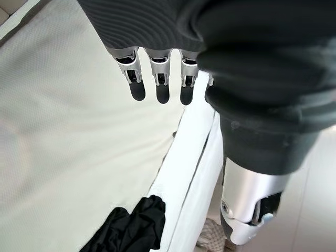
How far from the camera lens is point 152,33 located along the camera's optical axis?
0.232ft

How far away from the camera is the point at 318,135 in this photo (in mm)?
61

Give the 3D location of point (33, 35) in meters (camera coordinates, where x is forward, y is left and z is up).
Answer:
(0.325, 0.274, 0.197)

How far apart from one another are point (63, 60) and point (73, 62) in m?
0.018

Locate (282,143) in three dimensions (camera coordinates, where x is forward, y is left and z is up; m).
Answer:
(0.062, -0.041, -0.003)

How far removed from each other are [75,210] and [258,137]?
388mm

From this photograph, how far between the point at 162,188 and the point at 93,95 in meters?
0.428

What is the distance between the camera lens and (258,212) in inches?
3.35

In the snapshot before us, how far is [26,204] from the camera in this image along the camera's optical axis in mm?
271

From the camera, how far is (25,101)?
10.74 inches

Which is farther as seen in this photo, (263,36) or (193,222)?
(193,222)

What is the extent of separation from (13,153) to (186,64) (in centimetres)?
30.0

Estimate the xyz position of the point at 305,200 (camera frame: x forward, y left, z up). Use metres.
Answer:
(1.265, -1.001, -0.495)

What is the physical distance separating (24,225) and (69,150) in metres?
0.137

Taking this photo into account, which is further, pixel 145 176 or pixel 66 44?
pixel 145 176

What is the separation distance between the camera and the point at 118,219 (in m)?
0.450

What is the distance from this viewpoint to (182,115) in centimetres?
59.5

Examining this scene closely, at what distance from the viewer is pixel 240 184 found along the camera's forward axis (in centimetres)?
8.2

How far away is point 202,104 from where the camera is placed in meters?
0.727

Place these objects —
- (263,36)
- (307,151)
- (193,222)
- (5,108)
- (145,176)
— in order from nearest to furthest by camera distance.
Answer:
(263,36) → (307,151) → (5,108) → (145,176) → (193,222)

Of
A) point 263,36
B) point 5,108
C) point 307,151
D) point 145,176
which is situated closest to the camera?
point 263,36

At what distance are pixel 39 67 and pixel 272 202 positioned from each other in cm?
38.4

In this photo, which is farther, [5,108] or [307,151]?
[5,108]
